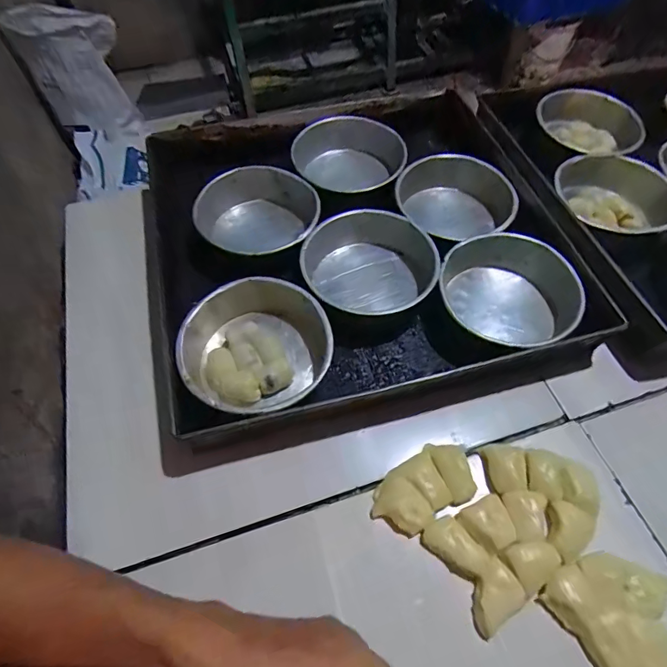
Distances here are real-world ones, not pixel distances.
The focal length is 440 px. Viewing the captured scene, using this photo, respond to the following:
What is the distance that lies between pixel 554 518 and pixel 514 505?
1.36 inches

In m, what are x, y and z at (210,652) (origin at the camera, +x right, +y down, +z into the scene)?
(-0.071, 0.185, 0.253)

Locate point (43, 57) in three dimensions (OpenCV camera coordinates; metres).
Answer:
(-0.975, -0.927, 1.462)

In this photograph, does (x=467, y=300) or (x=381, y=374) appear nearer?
(x=381, y=374)

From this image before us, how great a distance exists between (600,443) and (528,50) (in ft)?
8.204

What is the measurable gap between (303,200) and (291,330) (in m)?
0.249

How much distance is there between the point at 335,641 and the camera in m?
0.271

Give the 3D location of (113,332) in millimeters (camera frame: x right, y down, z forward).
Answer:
(-865, -5, 1710)

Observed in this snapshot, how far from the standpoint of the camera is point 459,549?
378 mm

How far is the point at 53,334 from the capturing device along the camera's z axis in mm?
1156

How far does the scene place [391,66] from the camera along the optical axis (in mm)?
2416

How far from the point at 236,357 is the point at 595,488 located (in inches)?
14.39

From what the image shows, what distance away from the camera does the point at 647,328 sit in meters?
0.487

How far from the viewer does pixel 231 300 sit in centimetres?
51.1

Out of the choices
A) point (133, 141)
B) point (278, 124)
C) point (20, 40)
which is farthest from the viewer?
point (133, 141)

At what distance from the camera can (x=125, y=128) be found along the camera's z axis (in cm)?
167.9

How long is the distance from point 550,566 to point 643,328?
0.287 meters

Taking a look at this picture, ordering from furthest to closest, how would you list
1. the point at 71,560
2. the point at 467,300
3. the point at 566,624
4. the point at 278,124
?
the point at 278,124 → the point at 467,300 → the point at 566,624 → the point at 71,560

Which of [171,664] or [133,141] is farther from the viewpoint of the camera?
[133,141]

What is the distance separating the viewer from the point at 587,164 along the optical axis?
603 mm

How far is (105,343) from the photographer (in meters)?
1.674

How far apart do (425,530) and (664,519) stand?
281mm

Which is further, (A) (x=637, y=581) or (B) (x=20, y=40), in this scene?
(B) (x=20, y=40)
